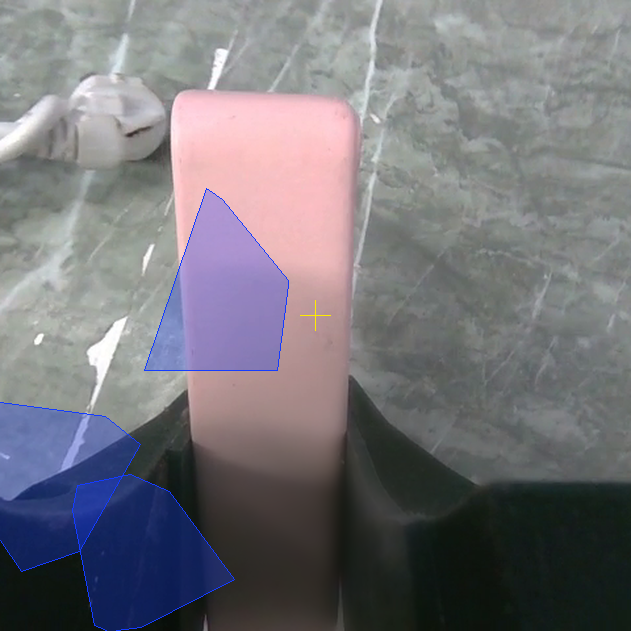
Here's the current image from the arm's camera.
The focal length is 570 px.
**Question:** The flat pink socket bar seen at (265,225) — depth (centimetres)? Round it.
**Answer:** 9

